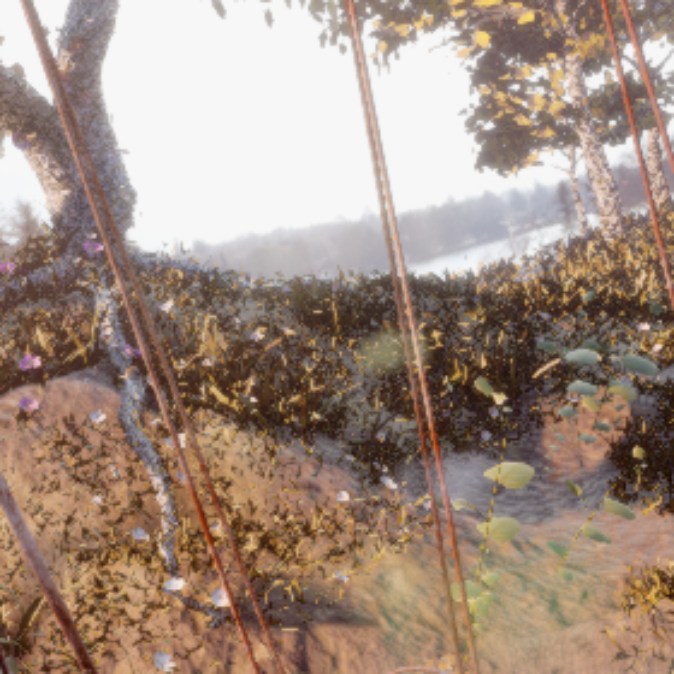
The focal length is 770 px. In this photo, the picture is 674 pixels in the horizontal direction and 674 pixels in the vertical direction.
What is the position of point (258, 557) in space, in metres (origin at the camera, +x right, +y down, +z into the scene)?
(-0.91, 2.67, 9.16)

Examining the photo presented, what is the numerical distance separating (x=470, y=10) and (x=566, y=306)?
26521 mm

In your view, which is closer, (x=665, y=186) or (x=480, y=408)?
(x=480, y=408)

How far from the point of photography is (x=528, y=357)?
16.1 m

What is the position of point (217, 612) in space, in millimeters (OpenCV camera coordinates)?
(-1248, 2978, 8162)

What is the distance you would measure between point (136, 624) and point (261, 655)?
147 centimetres

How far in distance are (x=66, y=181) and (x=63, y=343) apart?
17.5 feet

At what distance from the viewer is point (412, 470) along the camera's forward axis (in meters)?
11.5

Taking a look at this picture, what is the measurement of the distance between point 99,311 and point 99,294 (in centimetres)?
117

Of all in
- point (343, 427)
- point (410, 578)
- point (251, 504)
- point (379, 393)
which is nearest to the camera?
point (410, 578)

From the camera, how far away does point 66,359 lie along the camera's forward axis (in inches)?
528

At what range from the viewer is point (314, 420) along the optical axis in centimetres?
1201

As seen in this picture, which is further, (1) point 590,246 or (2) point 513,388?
(1) point 590,246

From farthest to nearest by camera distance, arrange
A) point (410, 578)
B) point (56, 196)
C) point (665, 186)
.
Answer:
point (665, 186), point (56, 196), point (410, 578)

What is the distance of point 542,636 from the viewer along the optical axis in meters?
8.08

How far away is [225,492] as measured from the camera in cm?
1049

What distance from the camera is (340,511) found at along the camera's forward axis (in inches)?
397

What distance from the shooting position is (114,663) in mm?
8186

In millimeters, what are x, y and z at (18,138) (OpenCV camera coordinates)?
(-6746, -4147, 17856)

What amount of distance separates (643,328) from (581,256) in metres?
17.6

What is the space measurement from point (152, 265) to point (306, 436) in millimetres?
8339

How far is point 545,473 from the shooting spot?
43.5ft

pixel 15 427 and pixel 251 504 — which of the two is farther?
pixel 15 427
